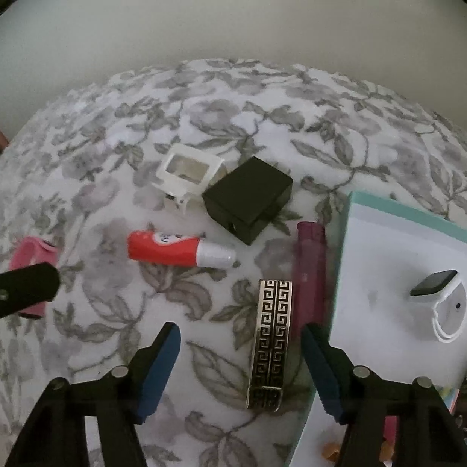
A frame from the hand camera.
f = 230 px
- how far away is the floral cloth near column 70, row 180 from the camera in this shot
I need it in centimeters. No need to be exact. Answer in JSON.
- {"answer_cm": 21}
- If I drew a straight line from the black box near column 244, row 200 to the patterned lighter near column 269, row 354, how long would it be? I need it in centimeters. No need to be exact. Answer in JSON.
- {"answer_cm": 9}
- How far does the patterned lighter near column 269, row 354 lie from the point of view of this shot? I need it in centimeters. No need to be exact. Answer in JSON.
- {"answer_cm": 12}
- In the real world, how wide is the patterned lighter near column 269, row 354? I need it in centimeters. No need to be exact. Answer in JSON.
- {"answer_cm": 2}
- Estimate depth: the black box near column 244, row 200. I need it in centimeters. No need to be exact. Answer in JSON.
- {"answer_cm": 14}
